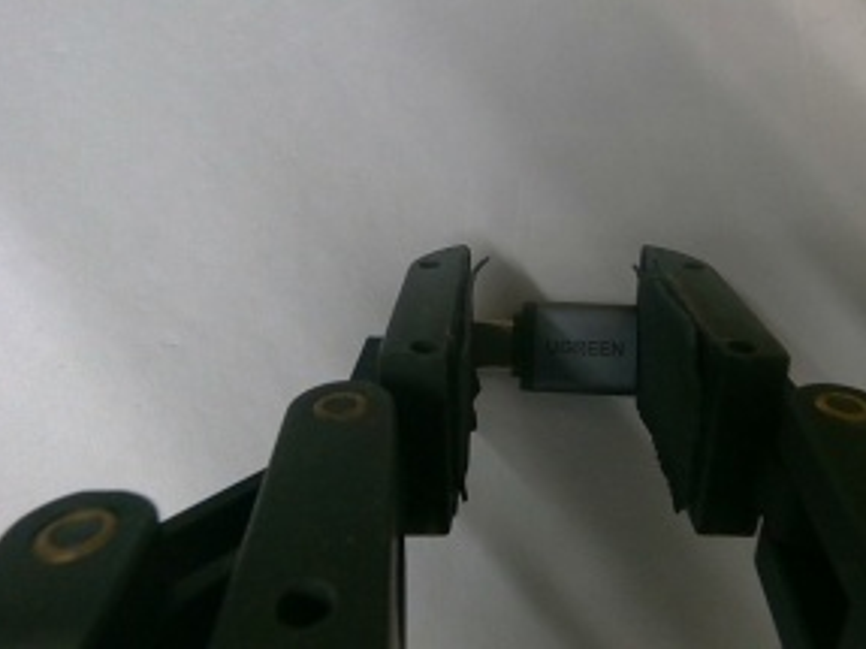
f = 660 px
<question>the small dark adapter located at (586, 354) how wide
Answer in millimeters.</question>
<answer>12 mm</answer>
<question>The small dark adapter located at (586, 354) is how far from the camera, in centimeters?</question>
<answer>9.0 cm</answer>
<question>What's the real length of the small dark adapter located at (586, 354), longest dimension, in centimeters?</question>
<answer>1.7 cm</answer>
